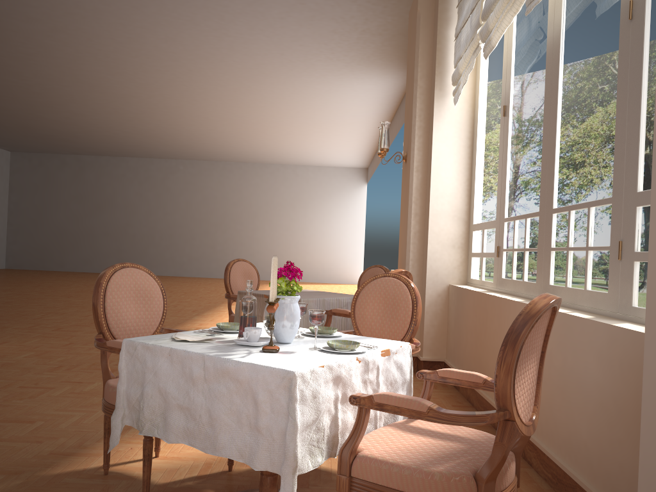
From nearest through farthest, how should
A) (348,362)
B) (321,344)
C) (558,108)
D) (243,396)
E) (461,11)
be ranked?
(243,396) → (348,362) → (321,344) → (558,108) → (461,11)

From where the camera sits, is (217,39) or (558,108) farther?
(217,39)

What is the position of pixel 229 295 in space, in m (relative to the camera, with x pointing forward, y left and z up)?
(5.08, 0.88, -0.38)

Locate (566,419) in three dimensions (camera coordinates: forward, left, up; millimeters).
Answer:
(2452, -1030, -721)

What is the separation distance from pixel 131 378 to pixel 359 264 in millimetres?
17551

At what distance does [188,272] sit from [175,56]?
1144 cm

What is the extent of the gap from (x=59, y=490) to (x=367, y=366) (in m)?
1.41

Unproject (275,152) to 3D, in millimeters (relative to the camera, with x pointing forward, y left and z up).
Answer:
(17255, 1605, 3041)

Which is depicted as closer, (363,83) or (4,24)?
(4,24)

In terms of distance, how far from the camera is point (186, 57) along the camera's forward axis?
8936 millimetres

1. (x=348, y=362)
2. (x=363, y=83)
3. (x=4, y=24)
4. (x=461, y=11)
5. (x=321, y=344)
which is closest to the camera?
(x=348, y=362)

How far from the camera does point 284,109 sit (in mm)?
11976

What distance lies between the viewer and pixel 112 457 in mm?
2709

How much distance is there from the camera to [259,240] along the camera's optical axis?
63.8ft

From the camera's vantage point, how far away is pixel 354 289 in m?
16.4

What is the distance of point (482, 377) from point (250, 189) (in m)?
18.0

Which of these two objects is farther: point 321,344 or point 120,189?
point 120,189

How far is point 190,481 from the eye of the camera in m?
2.47

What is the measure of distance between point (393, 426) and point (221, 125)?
1266cm

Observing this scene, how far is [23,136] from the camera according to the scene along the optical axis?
16.4 m

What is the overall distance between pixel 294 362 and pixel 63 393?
8.91 feet

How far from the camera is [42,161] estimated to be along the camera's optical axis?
19.4 meters

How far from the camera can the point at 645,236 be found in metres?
2.20
